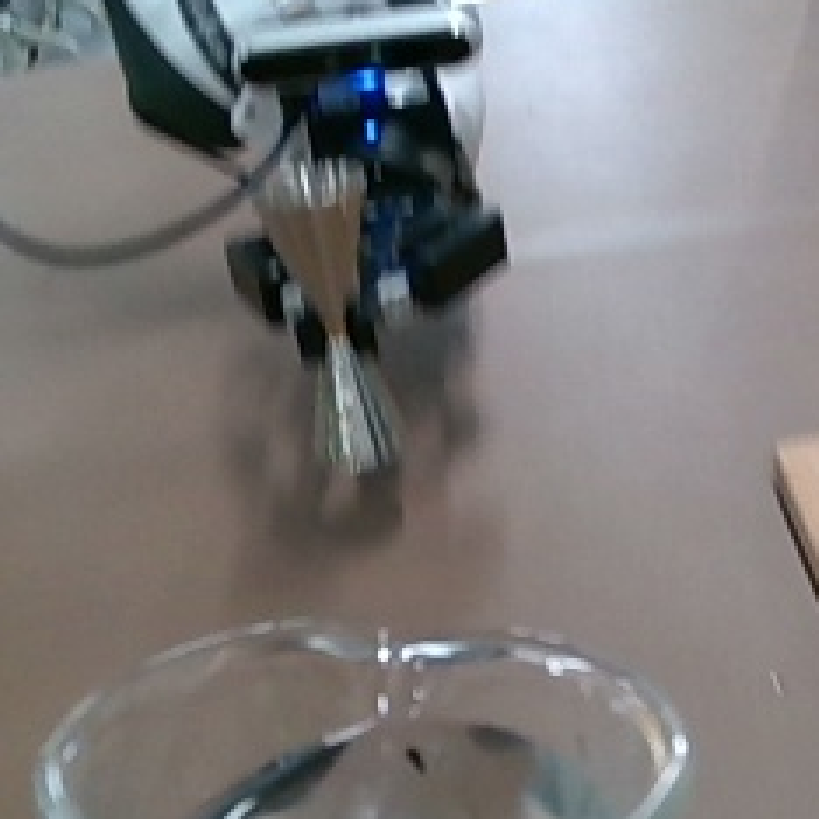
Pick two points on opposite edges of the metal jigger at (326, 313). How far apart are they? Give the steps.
Real size ≈ 14.0 cm
Edge pixels: (306, 163), (349, 472)
Size in the image = √((349 - 306)² + (472 - 163)²) = 312 px
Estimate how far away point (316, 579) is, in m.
0.558
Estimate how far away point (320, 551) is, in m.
0.577
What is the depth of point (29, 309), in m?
0.875
